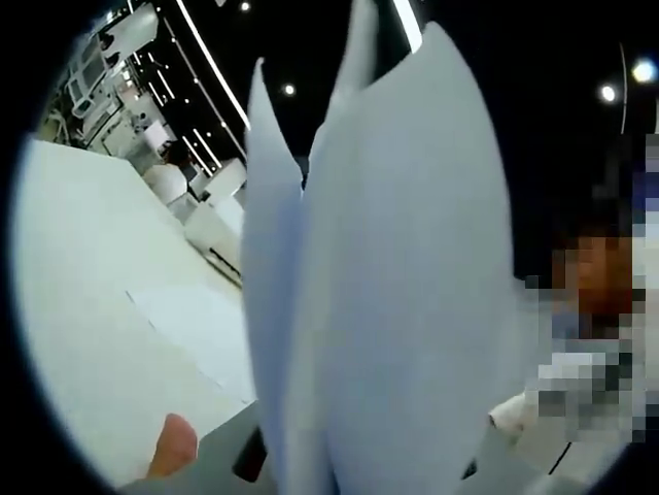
Of the surface at (196, 357) and the surface at (308, 89), the camera is closer to the surface at (196, 357).
Of the surface at (172, 267) and the surface at (237, 244), the camera is closer to the surface at (172, 267).
Of the surface at (222, 321) and the surface at (218, 381), the camera is closer to the surface at (218, 381).
The distance from the surface at (196, 357) to the surface at (237, 244) is 0.673 m.
From the surface at (172, 267) to the surface at (221, 316) it is 0.124 m.
The surface at (221, 316) has a depth from the camera of 0.310 m.
The segment joining the surface at (218, 381) and the surface at (222, 321) has a length of 0.173 m.
